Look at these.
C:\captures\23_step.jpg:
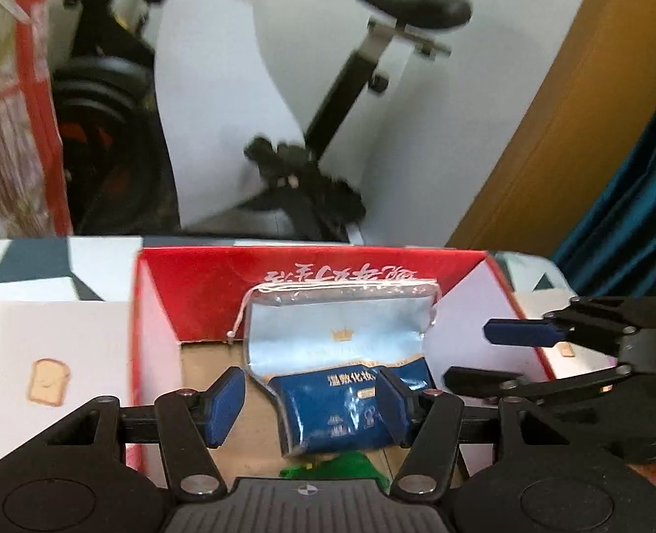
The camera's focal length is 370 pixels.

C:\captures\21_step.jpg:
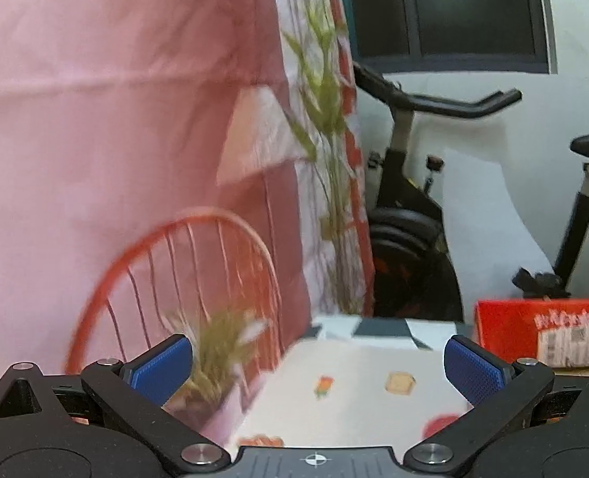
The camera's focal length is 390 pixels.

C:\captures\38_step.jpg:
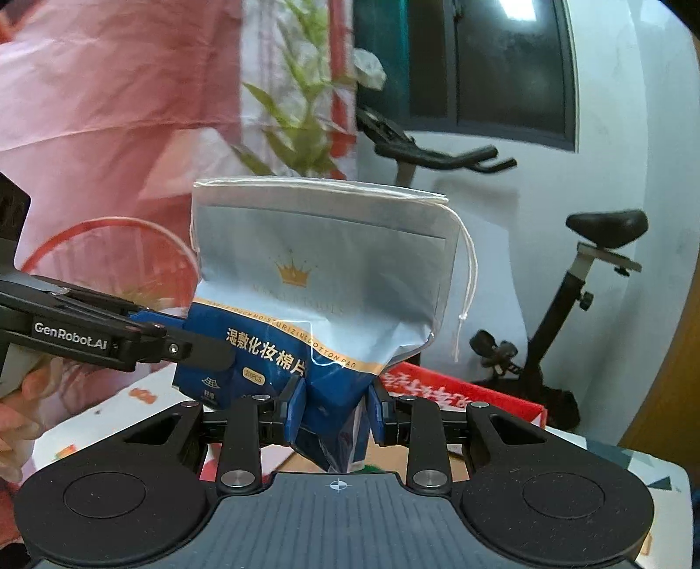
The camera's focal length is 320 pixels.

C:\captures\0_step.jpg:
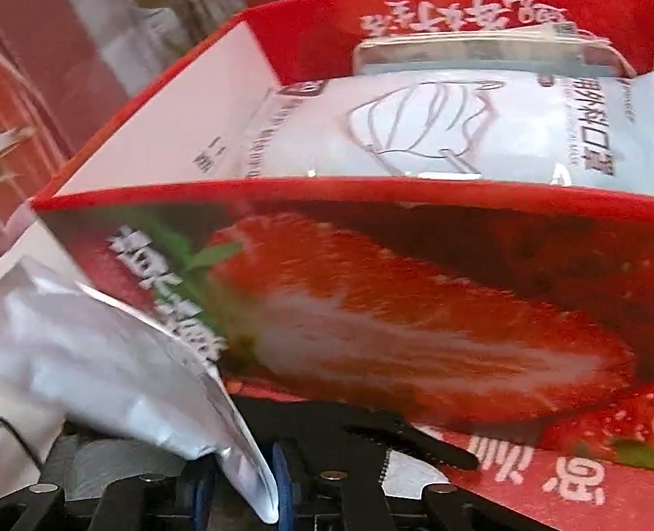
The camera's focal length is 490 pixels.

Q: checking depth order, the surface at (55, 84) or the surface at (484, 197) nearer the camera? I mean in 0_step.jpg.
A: surface at (484, 197)
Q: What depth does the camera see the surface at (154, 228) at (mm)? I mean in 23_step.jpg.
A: 926
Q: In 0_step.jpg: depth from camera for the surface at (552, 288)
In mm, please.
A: 123
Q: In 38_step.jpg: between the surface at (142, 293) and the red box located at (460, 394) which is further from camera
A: surface at (142, 293)
